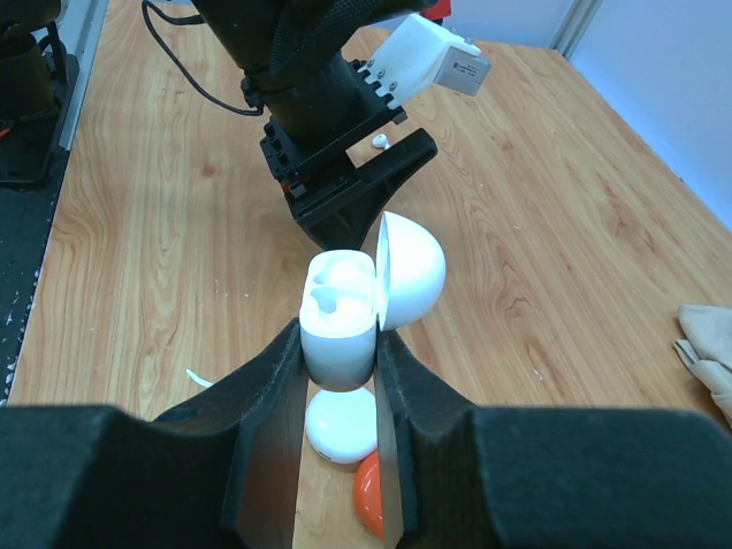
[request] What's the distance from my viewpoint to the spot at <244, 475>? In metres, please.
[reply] 0.057 m.
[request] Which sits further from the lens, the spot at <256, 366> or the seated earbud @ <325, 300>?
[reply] The seated earbud @ <325, 300>.
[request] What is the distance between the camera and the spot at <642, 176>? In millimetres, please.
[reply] 573 mm.
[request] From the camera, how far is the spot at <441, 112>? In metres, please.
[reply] 0.564 m.
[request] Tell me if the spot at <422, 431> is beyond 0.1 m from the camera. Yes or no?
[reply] No.
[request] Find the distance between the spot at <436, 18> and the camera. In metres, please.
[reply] 0.300 m.
